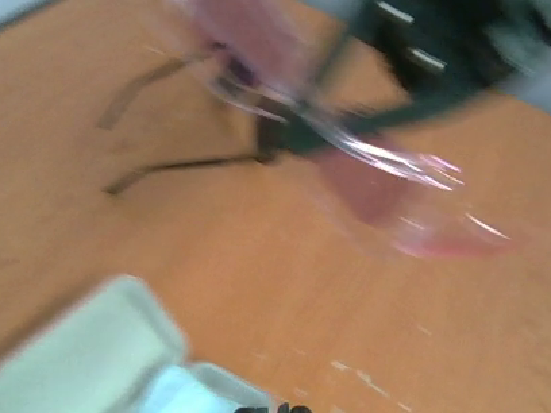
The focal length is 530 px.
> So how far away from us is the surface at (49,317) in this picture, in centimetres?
33.3cm
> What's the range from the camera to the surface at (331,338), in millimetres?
363mm
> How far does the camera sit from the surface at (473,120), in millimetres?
575mm
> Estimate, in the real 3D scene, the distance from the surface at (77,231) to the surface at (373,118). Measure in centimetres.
25.6cm
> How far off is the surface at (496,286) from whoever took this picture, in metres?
0.423m
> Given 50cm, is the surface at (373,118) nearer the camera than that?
yes
